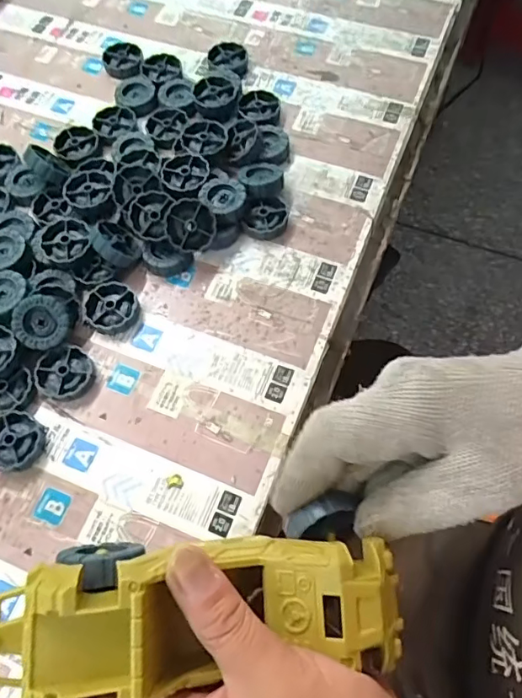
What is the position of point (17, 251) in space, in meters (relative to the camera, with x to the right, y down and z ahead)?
(-0.187, -0.075, 0.393)

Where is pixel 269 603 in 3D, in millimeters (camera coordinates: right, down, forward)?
(4, 111, 226)

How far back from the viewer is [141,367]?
0.374 meters

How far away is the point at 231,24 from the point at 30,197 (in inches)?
10.68

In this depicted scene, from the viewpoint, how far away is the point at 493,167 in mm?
1203

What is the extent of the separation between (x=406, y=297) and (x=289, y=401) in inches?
33.89

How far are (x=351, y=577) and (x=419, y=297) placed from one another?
1.005m

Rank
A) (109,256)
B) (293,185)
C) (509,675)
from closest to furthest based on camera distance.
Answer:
(509,675)
(109,256)
(293,185)

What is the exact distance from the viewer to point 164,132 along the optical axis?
18.13 inches

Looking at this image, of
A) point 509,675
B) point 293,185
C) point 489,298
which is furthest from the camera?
point 489,298

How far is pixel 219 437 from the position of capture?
35.2 cm

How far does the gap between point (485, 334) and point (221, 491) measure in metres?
0.955

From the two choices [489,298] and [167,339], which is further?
[489,298]

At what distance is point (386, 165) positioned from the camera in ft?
1.458

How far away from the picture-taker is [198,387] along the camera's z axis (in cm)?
36.7

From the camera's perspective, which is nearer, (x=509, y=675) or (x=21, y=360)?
(x=509, y=675)

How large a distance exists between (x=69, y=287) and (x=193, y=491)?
18.2cm

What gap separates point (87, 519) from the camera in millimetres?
329

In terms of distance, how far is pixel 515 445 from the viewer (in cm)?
22.7

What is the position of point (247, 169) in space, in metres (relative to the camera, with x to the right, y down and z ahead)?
(-0.011, -0.150, 0.432)

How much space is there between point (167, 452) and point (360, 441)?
0.157 m

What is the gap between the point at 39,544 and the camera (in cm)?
32.3

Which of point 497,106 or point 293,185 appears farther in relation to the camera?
point 497,106
